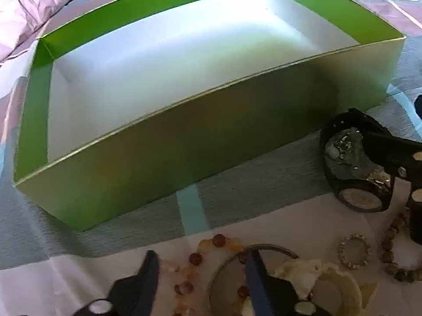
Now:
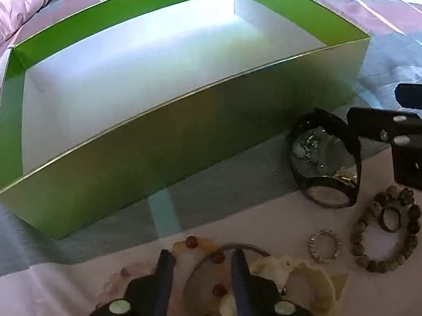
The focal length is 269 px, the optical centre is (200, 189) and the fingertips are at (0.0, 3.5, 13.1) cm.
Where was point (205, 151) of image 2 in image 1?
[237, 147]
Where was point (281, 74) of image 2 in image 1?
[314, 72]
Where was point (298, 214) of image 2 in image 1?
[329, 217]
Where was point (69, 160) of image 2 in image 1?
[93, 151]
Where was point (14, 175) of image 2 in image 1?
[36, 165]
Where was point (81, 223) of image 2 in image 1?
[106, 215]
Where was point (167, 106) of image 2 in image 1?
[197, 99]
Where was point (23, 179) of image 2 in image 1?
[45, 169]
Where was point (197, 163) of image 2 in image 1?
[228, 159]
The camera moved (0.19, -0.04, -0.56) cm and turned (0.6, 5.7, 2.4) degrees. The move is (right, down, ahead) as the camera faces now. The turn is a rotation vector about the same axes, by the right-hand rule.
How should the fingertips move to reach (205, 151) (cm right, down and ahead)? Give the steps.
Same point in image 1: (237, 147)
Lens distortion: small
Without the rotation = (237, 147) rotated by (-0.6, -5.7, -2.4) degrees = (208, 149)
Parallax in x = 208 - 205 = 3 px, too small to triangulate
Estimated depth: about 17.1 cm
Right of the camera = (x - centre x) * depth / focal length = (205 - 200) * 17.1 / 269 = 0.3 cm
Down from the camera = (y - centre y) * depth / focal length = (151 - 189) * 17.1 / 269 = -2.4 cm
Offset = (right, down, depth) - fingertips = (0.3, -2.4, 17.1) - (0.0, 3.5, 13.1) = (0.3, -5.9, 4.0) cm
Between the fingers? no
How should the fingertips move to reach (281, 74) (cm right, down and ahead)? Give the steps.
Same point in image 1: (314, 72)
Lens distortion: too large to triangulate
Estimated depth: about 14.2 cm
Right of the camera: about 4.8 cm
Down from the camera: about -6.7 cm
Offset = (right, down, depth) - fingertips = (4.8, -6.7, 14.2) - (0.0, 3.5, 13.1) = (4.8, -10.2, 1.1) cm
Between the fingers? no
